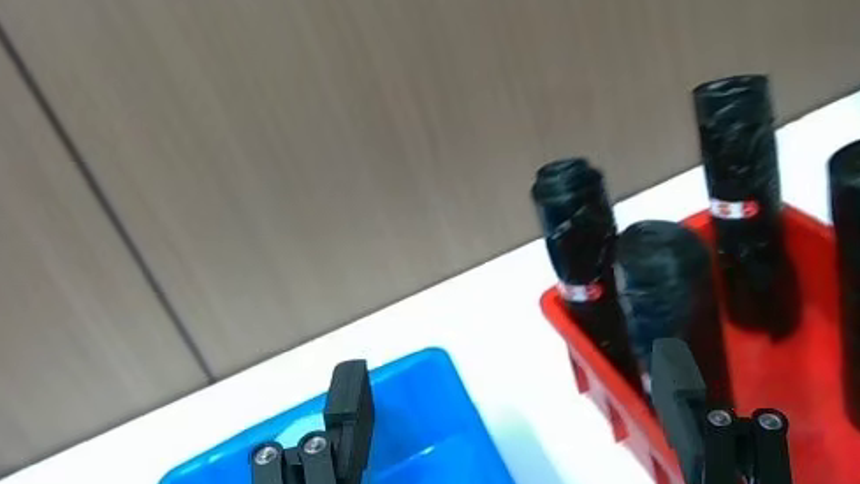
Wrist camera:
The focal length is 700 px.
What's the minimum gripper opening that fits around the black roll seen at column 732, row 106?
4.1 centimetres

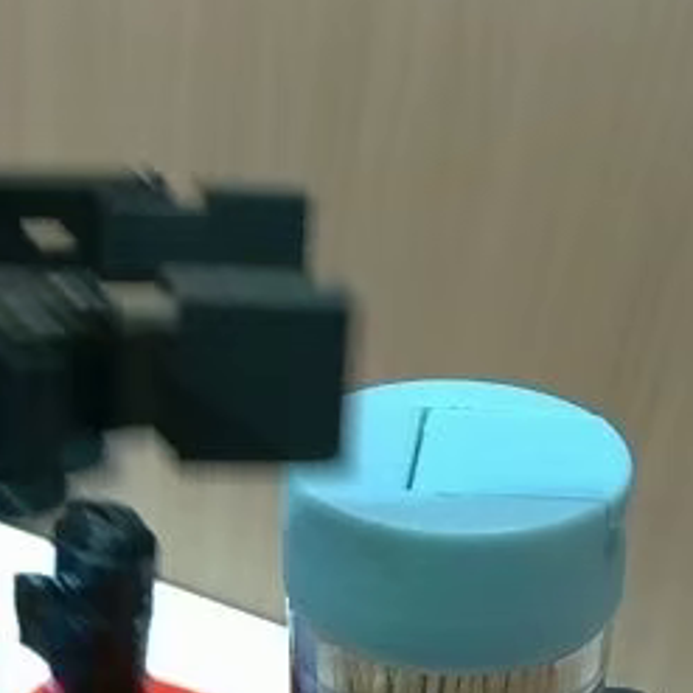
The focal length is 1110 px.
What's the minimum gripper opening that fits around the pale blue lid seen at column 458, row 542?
4.0 centimetres

